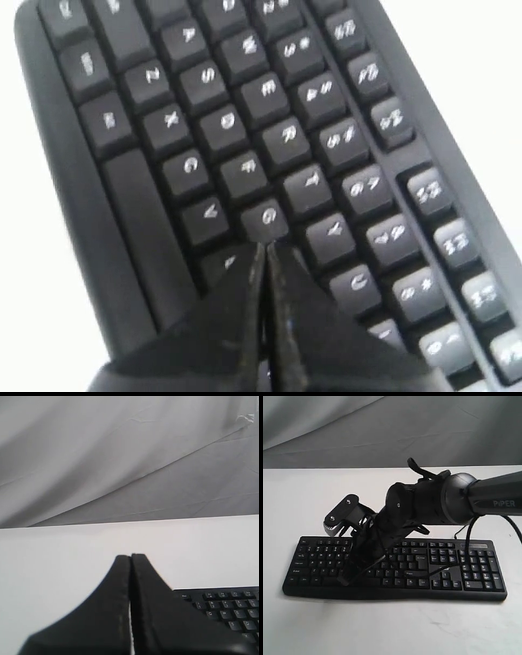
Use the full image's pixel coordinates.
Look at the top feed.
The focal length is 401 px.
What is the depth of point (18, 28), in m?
0.16
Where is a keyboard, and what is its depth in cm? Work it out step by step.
Position in the image: (204, 122)
Endpoints: (59, 196), (484, 196)
Apparent span = 484 - 59 = 425 px
Physical span ≈ 15.5 cm
Distance = focal length × physical span / apparent span = 401 × 15.5 / 425 = 14.6 cm
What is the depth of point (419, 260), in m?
0.14
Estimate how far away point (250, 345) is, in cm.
6.3
